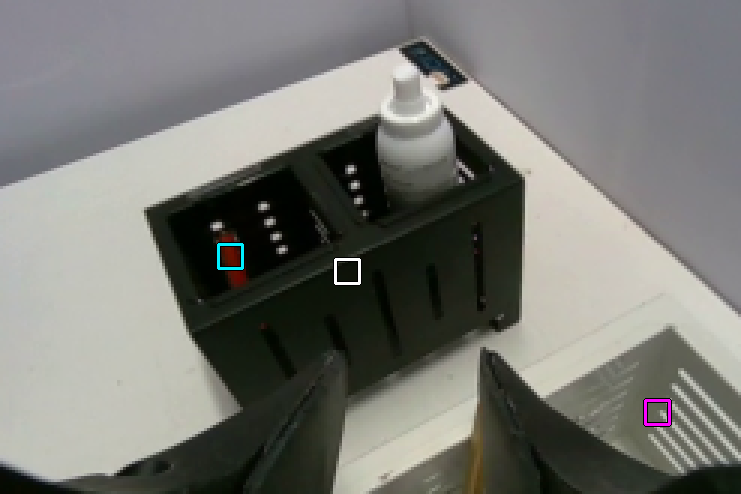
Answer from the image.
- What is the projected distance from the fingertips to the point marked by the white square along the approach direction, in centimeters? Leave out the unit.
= 11.4
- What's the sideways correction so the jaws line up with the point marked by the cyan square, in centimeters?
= left: 11.5
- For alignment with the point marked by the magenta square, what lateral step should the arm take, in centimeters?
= right: 11.5
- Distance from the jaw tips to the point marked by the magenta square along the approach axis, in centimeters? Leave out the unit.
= 5.6
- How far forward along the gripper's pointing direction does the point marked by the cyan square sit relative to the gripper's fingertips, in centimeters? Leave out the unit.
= 15.2
